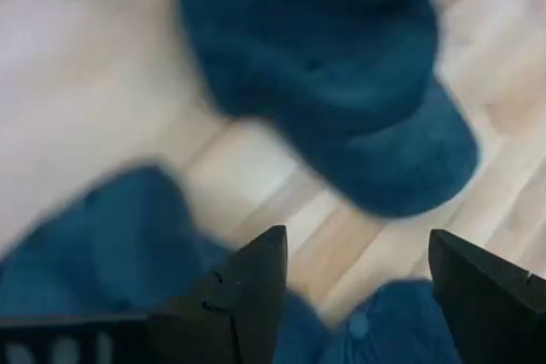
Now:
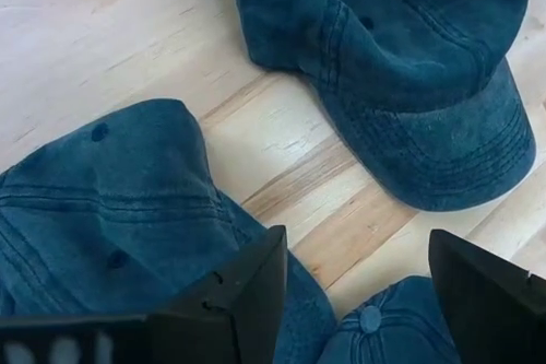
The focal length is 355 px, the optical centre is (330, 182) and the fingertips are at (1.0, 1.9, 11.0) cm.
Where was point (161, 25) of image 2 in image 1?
[137, 93]
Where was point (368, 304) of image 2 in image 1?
[356, 312]
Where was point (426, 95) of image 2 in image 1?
[371, 119]
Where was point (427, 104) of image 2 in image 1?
[374, 126]
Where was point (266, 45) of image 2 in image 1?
[229, 97]
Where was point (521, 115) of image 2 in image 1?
[460, 122]
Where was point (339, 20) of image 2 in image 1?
[284, 69]
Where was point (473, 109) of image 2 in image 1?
[416, 124]
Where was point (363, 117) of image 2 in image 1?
[323, 146]
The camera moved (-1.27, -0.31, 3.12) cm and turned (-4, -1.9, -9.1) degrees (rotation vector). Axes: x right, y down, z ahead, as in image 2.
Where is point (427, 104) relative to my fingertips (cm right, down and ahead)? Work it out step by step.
In image 1: (374, 126)
Lens distortion: small
With the camera's turn undone = (374, 126) rotated by (4, 1.9, 9.1) degrees = (397, 109)
Disparity in x = 397 - 427 = -30 px
Pixels from centre = 397 - 330 = 67 px
Depth = (focal length × move right - pixels from centre × move ahead) / disparity = (355 × (-1.27) - 67 × 3.12) / (-30) = (-450.85 - 209.04) / (-30) = -659.89 / (-30) = 22.0 cm
Right of the camera = (x - centre x) × depth / focal length = (427 - 330) × 22.0 / 355 = 6.0 cm
Down from the camera = (y - centre y) × depth / focal length = (104 - 182) × 22.0 / 355 = -4.8 cm
Offset = (right, down, depth) - fingertips = (6.0, -4.8, 22.0) - (1.0, 1.9, 11.0) = (5.0, -6.7, 11.0) cm
Is that point where the fingertips would close? no
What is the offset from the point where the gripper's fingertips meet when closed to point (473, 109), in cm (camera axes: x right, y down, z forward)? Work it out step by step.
In image 1: (416, 124)
Lens distortion: small
With the camera's turn undone = (416, 124) rotated by (4, 1.9, 9.1) degrees = (440, 113)
Disparity in x = 440 - 473 = -33 px
Pixels from centre = 440 - 330 = 110 px
Depth = (focal length × move right - pixels from centre × move ahead) / disparity = (355 × (-1.27) - 110 × 3.12) / (-33) = (-450.85 - 343.2) / (-33) = -794.05 / (-33) = 24.1 cm
Right of the camera = (x - centre x) × depth / focal length = (473 - 330) × 24.1 / 355 = 9.7 cm
Down from the camera = (y - centre y) × depth / focal length = (109 - 182) × 24.1 / 355 = -5.0 cm
Offset = (right, down, depth) - fingertips = (9.7, -5.0, 24.1) - (1.0, 1.9, 11.0) = (8.7, -6.9, 13.1) cm
Is that point where the fingertips would close? no
